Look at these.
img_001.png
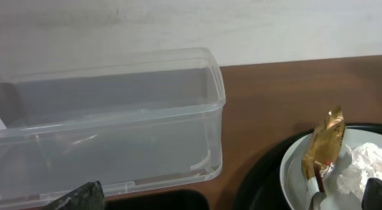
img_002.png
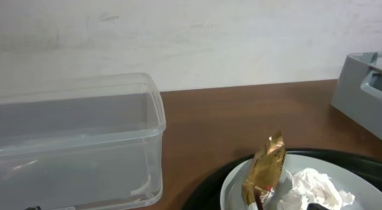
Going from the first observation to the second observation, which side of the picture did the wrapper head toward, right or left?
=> Left.
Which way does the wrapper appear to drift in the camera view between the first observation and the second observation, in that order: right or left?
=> Left.
